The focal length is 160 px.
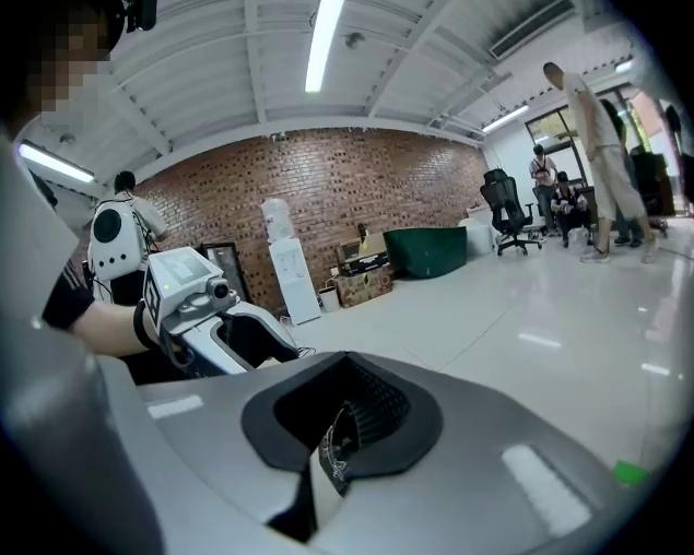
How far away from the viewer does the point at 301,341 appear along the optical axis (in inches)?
48.86

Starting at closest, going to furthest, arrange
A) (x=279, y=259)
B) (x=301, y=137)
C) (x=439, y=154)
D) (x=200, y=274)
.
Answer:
(x=200, y=274) < (x=279, y=259) < (x=301, y=137) < (x=439, y=154)

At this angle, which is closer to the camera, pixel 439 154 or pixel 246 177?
pixel 246 177

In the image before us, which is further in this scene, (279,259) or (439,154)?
(439,154)

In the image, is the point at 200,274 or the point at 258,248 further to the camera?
the point at 258,248

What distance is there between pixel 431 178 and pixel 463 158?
144.0 cm

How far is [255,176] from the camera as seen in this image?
1.715m

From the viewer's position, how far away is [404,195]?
2302mm

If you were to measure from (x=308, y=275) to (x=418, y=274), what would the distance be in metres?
1.337

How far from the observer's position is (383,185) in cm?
219.1

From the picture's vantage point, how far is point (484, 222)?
93.21 inches

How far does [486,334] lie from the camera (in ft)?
2.200

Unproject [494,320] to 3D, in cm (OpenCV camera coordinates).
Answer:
(83.6, 25.3, 73.9)

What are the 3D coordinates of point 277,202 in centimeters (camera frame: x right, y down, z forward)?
(-71.6, -76.1, 151.7)

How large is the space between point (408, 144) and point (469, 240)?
1.929 metres

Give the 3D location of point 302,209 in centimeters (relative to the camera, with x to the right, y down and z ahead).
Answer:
(-55.9, -84.8, 191.9)

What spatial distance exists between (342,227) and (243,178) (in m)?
1.440

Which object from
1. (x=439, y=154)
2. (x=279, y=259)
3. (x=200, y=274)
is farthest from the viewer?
(x=439, y=154)

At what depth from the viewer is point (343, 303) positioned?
68.13 inches

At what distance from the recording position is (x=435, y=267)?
6.066 ft

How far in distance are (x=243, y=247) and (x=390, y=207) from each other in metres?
2.055

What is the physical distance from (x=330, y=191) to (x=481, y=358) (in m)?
2.211

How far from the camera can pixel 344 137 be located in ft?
6.485
